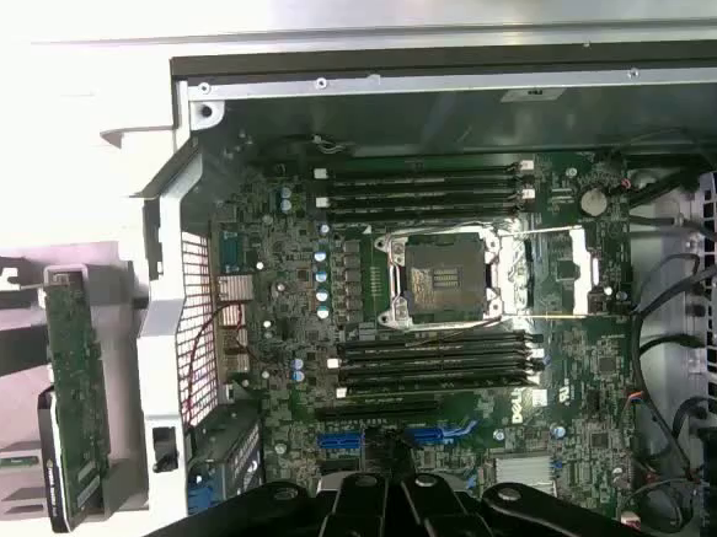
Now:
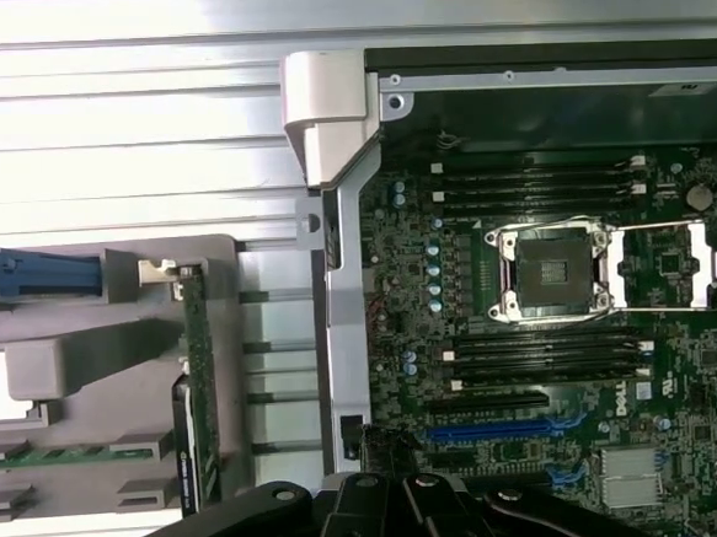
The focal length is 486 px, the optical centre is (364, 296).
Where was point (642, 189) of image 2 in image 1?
[531, 194]
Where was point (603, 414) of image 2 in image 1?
[498, 422]
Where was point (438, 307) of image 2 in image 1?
[326, 314]
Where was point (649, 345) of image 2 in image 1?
[542, 352]
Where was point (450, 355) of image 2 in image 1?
[335, 362]
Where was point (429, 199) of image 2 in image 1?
[314, 205]
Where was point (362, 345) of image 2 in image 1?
[172, 357]
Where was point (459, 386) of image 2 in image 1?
[344, 393]
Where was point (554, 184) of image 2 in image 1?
[445, 189]
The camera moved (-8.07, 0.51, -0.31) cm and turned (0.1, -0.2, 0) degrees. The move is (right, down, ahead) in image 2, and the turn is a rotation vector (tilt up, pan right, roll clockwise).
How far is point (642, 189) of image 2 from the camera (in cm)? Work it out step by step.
In image 1: (531, 194)
Lens distortion: small
Corrected for the turn = (531, 194) rotated by (-0.1, 0.2, 0) degrees = (533, 195)
Shift in x = 533 - 642 = -109 px
Pixels from centre = 533 - 364 = 169 px
Depth = (focal length × move right - pixels from centre × move ahead) / shift = (486 × (-8.07) - 169 × (-0.31)) / (-109) = (-3922.02 - (-52.39)) / (-109) = -3869.63 / (-109) = 35.5 cm
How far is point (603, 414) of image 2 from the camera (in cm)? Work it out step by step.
In image 1: (498, 422)
Lens distortion: small
Corrected for the turn = (498, 422) rotated by (-0.1, 0.2, 0) degrees = (500, 423)
Shift in x = 500 - 603 = -103 px
Pixels from centre = 500 - 364 = 136 px
Depth = (focal length × move right - pixels from centre × move ahead) / shift = (486 × (-8.07) - 136 × (-0.31)) / (-103) = (-3922.02 - (-42.16)) / (-103) = -3879.86 / (-103) = 37.7 cm
